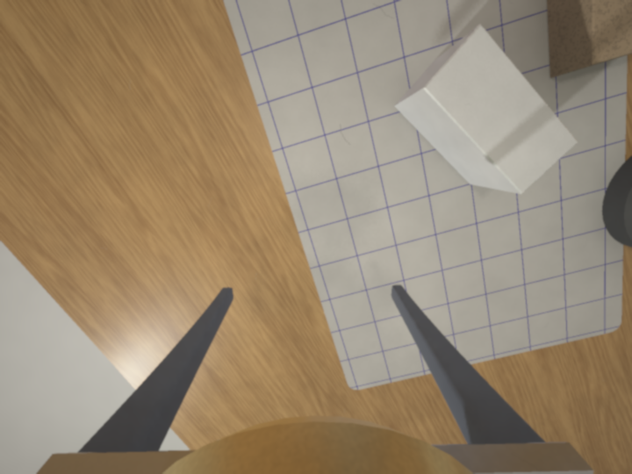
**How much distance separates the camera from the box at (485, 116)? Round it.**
15 cm, roughly.

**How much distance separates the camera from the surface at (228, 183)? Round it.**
22 cm, roughly.

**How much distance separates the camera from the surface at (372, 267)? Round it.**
24 cm, roughly.

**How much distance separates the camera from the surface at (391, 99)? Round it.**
20 cm, roughly.

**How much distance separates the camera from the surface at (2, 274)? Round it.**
107 cm, roughly.

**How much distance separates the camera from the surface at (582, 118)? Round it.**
21 cm, roughly.

